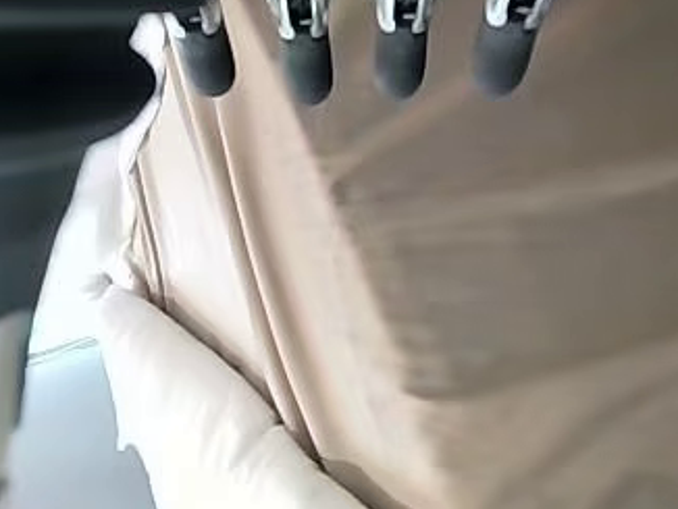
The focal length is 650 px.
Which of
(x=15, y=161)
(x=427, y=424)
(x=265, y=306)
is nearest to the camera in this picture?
(x=15, y=161)

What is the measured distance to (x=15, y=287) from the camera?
63 millimetres

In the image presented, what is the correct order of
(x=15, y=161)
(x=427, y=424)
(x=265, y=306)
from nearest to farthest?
(x=15, y=161)
(x=427, y=424)
(x=265, y=306)

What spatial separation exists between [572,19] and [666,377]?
0.249 m

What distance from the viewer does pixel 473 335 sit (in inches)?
16.02

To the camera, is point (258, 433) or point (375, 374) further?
point (258, 433)

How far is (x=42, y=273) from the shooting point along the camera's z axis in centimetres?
6.7

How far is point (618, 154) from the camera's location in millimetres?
456

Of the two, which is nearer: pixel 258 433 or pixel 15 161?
pixel 15 161

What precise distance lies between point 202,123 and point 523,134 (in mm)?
234

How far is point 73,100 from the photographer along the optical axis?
0.059 m

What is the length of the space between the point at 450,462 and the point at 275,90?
25.3cm

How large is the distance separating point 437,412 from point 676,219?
214 mm

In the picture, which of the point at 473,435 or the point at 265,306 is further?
the point at 265,306

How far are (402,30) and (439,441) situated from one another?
0.281 m

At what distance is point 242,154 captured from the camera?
0.468m

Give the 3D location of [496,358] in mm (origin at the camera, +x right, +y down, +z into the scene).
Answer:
(93, 61, 406)

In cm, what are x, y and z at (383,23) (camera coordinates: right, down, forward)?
(1.2, -6.0, 16.8)

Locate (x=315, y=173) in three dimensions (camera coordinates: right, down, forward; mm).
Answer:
(-16, -52, 415)

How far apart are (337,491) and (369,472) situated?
0.027m

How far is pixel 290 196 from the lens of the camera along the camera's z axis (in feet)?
1.439

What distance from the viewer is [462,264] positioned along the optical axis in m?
0.415

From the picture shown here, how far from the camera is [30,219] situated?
0.199 ft
